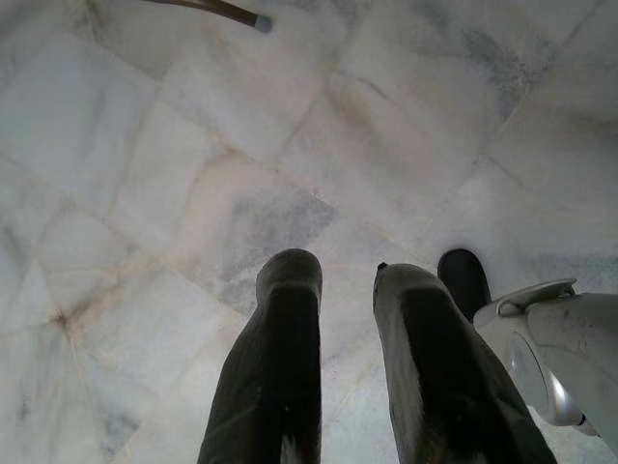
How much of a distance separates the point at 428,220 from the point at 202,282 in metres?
0.417

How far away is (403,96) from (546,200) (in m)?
0.277

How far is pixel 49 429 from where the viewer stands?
816mm

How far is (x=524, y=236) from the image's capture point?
607mm

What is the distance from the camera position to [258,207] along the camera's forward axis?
697mm

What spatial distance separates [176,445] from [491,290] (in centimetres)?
64.7

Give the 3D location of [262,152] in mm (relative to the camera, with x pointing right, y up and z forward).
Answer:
(-85, 138, 692)

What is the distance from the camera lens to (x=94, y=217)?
0.781 meters

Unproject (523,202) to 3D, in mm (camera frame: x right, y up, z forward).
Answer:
(332, 43, 605)

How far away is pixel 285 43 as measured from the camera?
0.680 metres

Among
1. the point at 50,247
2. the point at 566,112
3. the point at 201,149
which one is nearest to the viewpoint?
the point at 566,112

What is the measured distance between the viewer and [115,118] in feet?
2.525

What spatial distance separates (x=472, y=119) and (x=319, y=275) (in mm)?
604

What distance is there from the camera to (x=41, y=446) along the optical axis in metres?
0.823

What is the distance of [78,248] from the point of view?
791 mm

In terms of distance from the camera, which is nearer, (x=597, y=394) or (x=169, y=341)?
(x=597, y=394)

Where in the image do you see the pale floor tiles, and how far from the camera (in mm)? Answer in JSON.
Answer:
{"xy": [145, 145], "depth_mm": 749}

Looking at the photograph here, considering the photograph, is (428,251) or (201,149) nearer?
(428,251)
